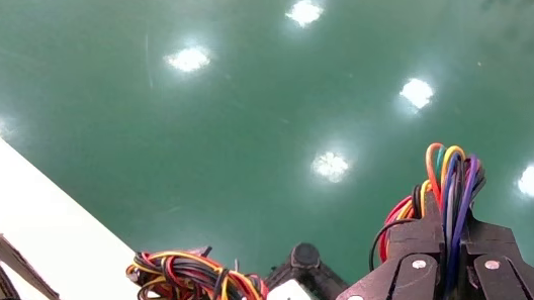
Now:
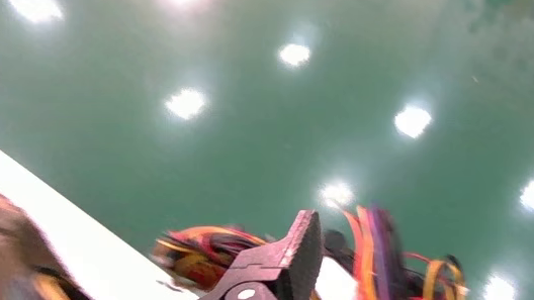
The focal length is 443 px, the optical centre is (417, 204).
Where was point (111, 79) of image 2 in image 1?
[110, 34]
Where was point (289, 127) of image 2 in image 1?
[288, 98]
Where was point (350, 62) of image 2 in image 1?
[355, 34]
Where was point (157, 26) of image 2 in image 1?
out of view
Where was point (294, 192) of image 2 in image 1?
[285, 168]
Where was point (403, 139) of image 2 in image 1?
[402, 117]
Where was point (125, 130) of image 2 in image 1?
[122, 89]
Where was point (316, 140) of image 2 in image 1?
[313, 114]
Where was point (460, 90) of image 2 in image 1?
[464, 72]
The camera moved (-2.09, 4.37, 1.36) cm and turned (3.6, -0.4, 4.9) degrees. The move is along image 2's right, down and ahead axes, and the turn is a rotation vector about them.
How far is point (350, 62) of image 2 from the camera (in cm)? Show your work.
Same point in image 1: (355, 34)
Lens distortion: small
With the camera's turn undone = (355, 34) rotated by (-3.6, 0.4, -4.9) degrees = (347, 71)
Parallax in y = 71 - 62 = 9 px, too small to triangulate
Depth by eye ≈ 240.2 cm
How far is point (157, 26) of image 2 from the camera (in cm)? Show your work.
Same point in image 1: out of view, so can't triangulate
Depth by eye ≈ 200.8 cm
